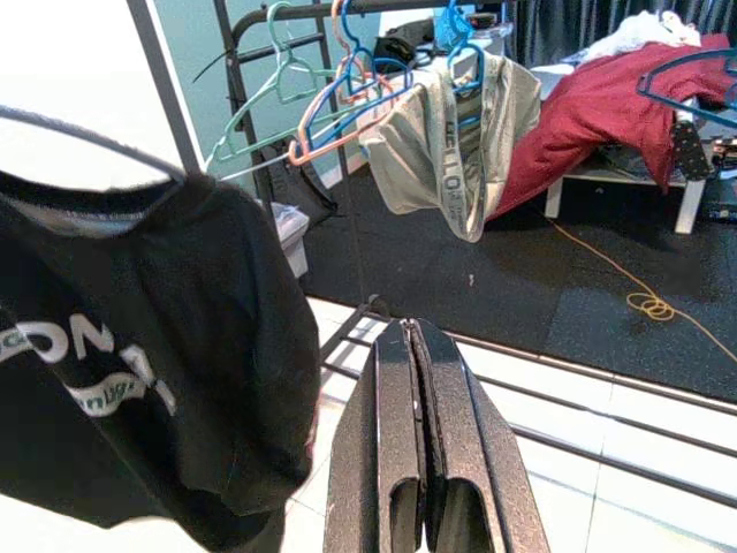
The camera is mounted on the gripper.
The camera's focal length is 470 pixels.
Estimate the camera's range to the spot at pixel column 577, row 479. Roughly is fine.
Approx. 90 cm
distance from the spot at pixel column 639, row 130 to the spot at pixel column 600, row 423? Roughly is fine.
Approx. 89 cm
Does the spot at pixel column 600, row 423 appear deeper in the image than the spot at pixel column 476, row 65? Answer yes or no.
Yes
